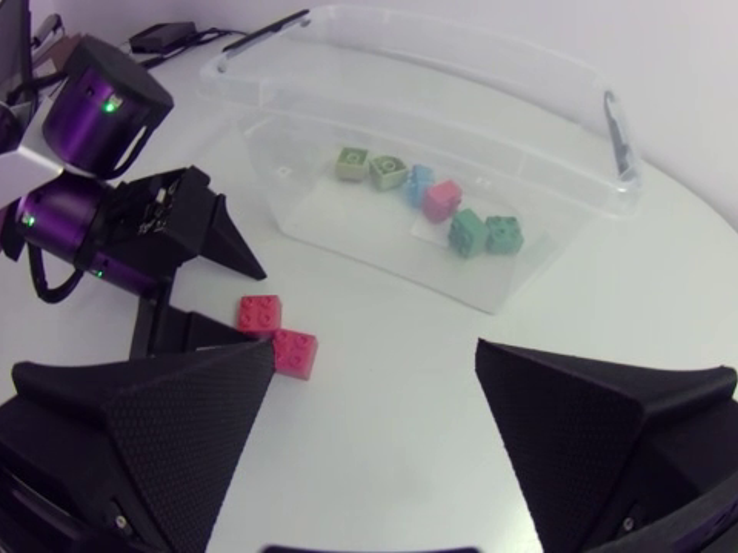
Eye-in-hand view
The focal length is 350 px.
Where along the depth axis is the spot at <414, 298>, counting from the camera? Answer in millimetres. Somewhere near 299 millimetres.
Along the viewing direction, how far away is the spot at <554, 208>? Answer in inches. Its depth is about 6.3 inches.
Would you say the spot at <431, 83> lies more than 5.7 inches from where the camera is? Yes.
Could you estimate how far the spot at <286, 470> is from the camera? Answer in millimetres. I'd say 220 millimetres.
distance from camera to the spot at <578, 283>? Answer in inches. It's 12.1 inches away.
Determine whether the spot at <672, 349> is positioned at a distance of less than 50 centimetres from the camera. Yes.
